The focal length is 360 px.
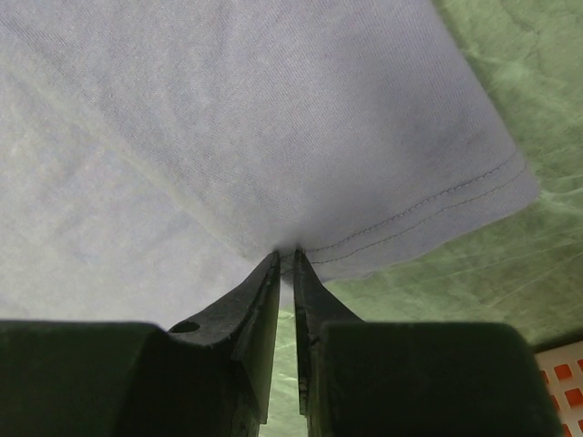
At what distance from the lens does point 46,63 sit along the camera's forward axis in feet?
0.358

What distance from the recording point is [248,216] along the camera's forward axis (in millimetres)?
143

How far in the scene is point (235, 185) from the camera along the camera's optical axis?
13.4 centimetres

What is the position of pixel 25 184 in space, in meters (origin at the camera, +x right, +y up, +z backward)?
(-0.110, 0.013, -0.142)

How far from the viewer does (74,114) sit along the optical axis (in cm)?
12.0

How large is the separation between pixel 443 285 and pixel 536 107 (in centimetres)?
8.7

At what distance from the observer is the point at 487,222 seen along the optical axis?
0.134m

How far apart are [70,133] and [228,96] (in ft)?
0.199

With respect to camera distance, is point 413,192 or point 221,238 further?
point 221,238

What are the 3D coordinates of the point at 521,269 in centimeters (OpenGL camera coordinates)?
(9.9, -2.4, -15.7)

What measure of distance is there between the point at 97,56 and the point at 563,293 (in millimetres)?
212

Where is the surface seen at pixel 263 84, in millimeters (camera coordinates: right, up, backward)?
(-11, 41, -110)

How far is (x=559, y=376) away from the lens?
168 millimetres

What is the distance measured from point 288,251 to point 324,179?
0.129 feet

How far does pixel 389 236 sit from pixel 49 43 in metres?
0.131

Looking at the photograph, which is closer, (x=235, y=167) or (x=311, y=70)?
(x=311, y=70)

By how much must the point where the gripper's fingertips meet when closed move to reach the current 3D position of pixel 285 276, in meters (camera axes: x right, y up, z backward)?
(-0.001, -0.009, -0.016)

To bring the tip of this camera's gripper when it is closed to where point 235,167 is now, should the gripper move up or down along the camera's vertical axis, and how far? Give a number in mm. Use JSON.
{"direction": "up", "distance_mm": 36}

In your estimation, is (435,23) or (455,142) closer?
(435,23)

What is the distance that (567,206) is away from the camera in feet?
0.440

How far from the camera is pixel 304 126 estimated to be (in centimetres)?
11.8

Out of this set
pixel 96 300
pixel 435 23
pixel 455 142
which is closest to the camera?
pixel 435 23

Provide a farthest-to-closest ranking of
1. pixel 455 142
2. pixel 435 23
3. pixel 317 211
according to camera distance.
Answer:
pixel 317 211, pixel 455 142, pixel 435 23

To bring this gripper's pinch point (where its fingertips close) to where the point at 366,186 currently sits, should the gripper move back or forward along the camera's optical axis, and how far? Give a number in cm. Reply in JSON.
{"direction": "back", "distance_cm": 1.9}

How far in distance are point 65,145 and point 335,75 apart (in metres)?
0.100

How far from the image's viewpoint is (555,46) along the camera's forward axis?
0.326ft

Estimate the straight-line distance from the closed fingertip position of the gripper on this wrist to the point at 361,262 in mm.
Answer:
32
